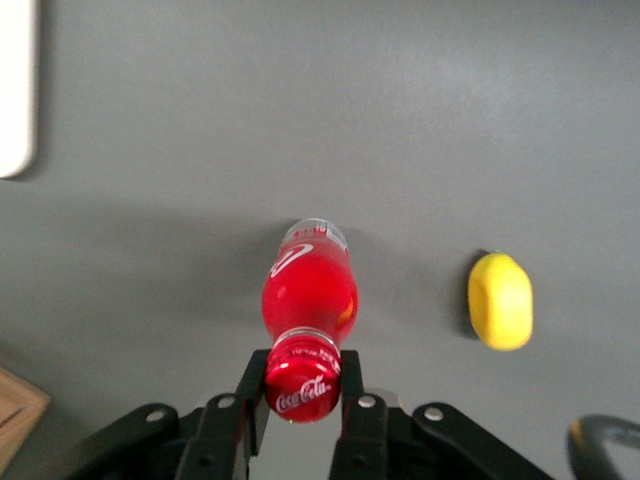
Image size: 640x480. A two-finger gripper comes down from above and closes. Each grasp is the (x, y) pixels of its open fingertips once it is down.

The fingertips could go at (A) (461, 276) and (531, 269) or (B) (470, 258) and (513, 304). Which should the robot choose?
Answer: A

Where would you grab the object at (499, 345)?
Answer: [[458, 299], [533, 296]]

